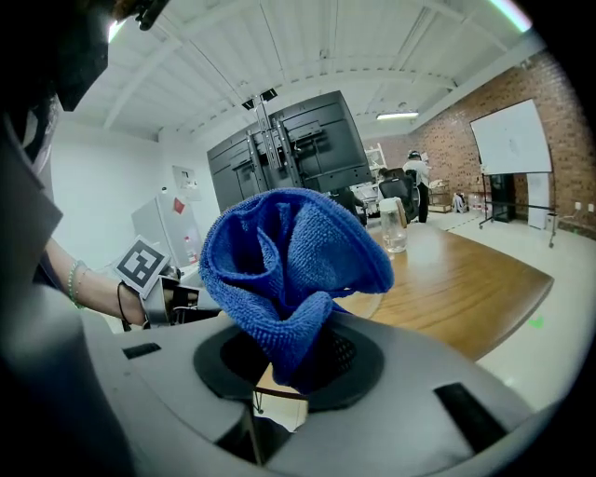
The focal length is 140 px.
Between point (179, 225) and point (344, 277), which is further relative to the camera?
point (179, 225)

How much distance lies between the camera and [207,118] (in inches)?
69.40

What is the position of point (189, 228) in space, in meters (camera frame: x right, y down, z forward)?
(-1.290, -0.106, 1.467)

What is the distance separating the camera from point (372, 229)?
9.138 ft

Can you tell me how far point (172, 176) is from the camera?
5.354 feet

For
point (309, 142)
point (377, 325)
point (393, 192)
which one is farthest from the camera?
point (393, 192)

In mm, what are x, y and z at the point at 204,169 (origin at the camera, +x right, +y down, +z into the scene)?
(-1760, -1315, 2268)

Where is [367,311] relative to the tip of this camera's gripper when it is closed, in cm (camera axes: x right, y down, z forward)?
(13.2, 7.7, 10.8)

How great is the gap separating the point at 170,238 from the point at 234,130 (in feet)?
7.545

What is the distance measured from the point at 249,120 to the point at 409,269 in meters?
3.097

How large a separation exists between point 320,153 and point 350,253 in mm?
924

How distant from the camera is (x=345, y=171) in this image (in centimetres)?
78.8

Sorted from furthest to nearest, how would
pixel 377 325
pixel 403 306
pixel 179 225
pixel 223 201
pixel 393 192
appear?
pixel 393 192 > pixel 179 225 > pixel 223 201 > pixel 403 306 > pixel 377 325

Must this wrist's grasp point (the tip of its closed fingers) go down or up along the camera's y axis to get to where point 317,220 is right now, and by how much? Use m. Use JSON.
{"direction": "up", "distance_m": 0.063}

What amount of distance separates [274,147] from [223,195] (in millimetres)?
613

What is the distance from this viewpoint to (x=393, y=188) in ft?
5.810

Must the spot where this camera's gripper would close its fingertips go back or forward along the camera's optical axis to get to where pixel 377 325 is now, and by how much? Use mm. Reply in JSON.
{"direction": "back", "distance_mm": 42}

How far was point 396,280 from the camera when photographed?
0.265 metres

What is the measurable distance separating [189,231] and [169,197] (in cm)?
46.1

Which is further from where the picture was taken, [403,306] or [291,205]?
[403,306]

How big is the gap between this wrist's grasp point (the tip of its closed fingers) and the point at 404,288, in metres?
0.263

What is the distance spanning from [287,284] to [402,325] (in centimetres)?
21.2

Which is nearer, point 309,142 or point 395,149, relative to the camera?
point 309,142

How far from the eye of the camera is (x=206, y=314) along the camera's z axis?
0.158 metres

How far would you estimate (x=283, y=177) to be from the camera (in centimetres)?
87.5

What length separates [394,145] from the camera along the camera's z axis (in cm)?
295.9

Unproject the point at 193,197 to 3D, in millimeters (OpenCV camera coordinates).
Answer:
(-1709, -658, 1992)
